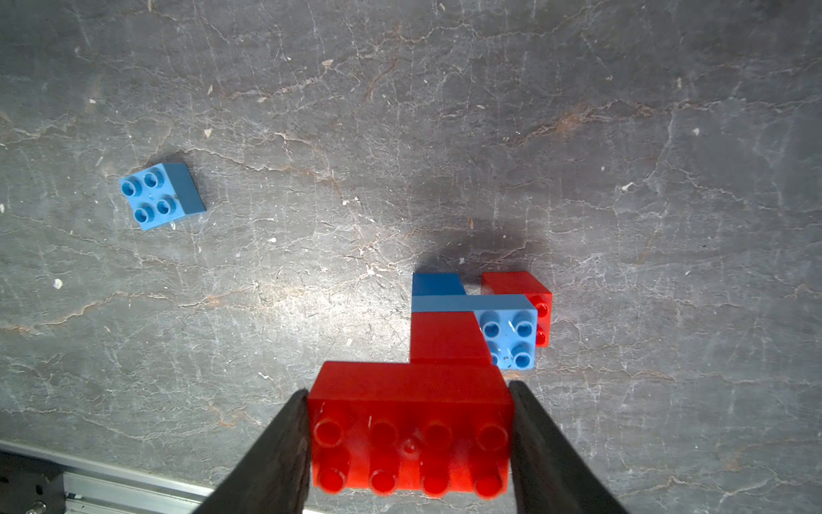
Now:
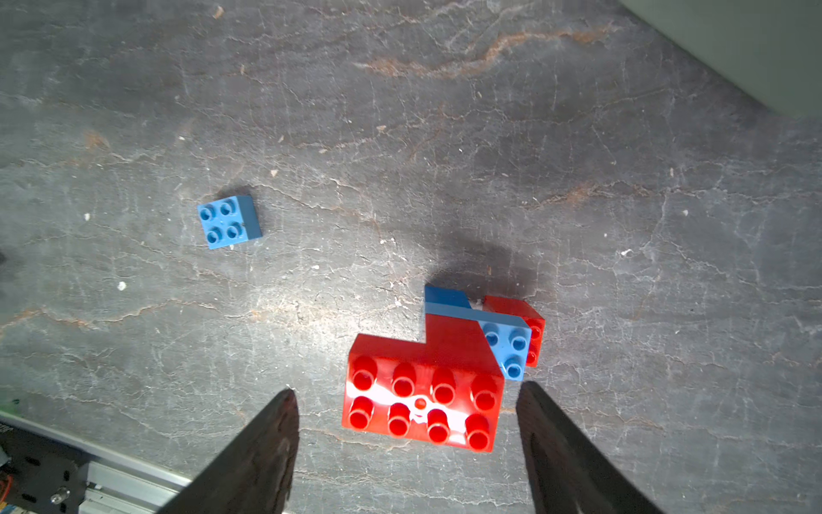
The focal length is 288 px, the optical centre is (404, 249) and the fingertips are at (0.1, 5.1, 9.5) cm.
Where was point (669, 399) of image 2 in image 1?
[680, 347]
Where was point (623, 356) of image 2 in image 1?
[628, 305]
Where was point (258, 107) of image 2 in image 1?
[176, 52]
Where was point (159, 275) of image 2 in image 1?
[97, 267]
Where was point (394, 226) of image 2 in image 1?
[357, 182]
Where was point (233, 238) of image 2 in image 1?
[166, 214]
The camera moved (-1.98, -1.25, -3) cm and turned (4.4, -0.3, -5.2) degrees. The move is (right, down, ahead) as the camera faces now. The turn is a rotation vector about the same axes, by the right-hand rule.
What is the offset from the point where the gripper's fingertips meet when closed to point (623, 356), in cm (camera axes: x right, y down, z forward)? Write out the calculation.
Same point in image 1: (628, 305)
Lens distortion: small
Corrected for the turn = (628, 305) rotated by (-4.4, 0.3, 5.2) degrees = (628, 349)
Parallax in y = 349 - 356 = -7 px, too small to triangulate
Depth by eye ≈ 22.8 cm
Right of the camera ≈ 17.4 cm
Down from the camera ≈ 7.9 cm
Offset = (right, down, depth) - fingertips = (17.4, 7.9, 22.8) - (0.1, 5.1, 9.5) = (17.3, 2.8, 13.3) cm
Between the fingers? no
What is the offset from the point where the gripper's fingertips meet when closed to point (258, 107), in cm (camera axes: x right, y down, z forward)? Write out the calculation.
Same point in image 1: (176, 52)
Lens distortion: small
Corrected for the turn = (176, 52) rotated by (-4.4, 0.3, 5.2) degrees = (206, 65)
Parallax in x = 206 - 258 = -52 px
Pixels from centre = 206 - 404 = -198 px
Depth = (focal length · move right - pixels from centre · move ahead) / parallax = (288 · (-1.98) - (-198) · (-3)) / (-52) = (-570.24 - 594) / (-52) = -1164.24 / (-52) = 22.4 cm
Right of the camera ≈ -11.4 cm
Down from the camera ≈ -10.2 cm
Offset = (right, down, depth) - fingertips = (-11.4, -10.2, 22.4) - (0.1, 5.1, 9.5) = (-11.5, -15.3, 12.9) cm
Between the fingers? no
